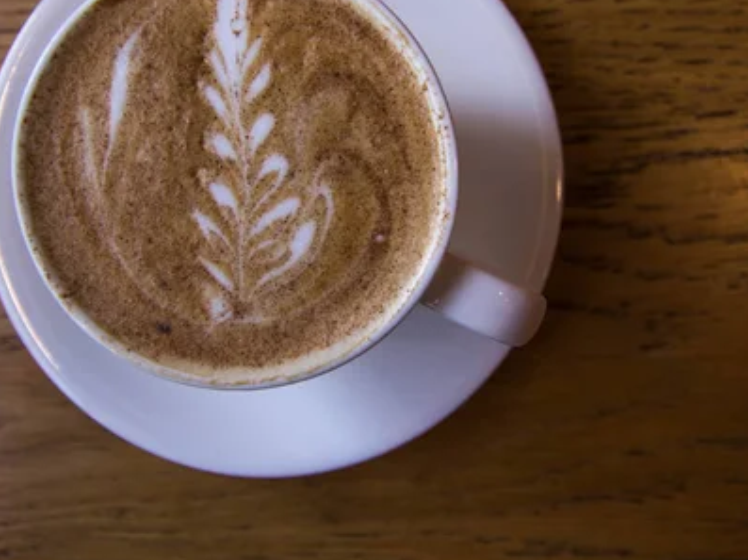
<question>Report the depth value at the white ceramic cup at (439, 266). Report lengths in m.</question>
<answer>0.256</answer>
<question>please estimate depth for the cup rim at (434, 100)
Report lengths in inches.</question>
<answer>10.3</answer>
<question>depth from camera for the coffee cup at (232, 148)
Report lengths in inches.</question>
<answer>10.4</answer>
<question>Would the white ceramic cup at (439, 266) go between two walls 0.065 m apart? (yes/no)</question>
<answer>no</answer>
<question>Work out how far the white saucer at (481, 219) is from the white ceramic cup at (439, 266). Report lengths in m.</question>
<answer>0.043</answer>
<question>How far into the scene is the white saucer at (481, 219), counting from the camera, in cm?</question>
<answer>29.5</answer>
